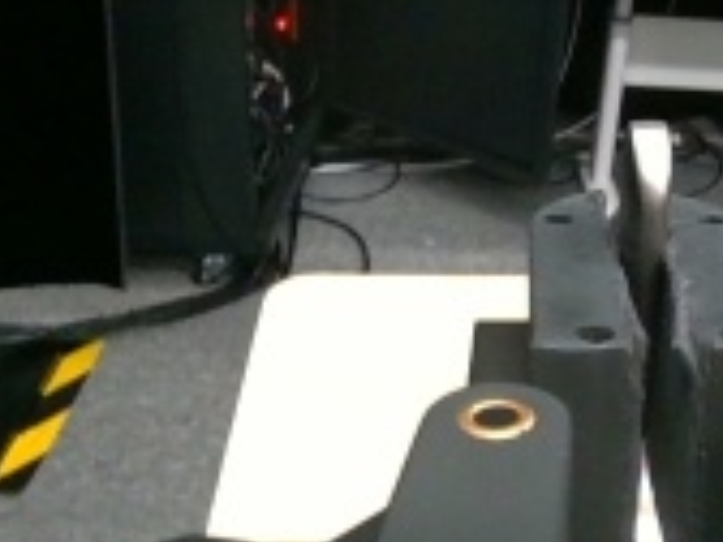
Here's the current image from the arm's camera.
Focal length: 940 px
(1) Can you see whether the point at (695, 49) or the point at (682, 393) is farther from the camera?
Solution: Comparing how far the point at (695, 49) and the point at (682, 393) are from the camera, the farther is the point at (695, 49).
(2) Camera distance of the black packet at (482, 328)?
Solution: I can't answer that: there isn't a black packet in the photo.
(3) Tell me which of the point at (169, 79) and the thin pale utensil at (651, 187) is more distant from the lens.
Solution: Checking the point at (169, 79) against the thin pale utensil at (651, 187), the farther from the camera turns out to be the point at (169, 79).
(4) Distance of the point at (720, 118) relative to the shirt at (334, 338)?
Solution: I don't see any shirt in this image.
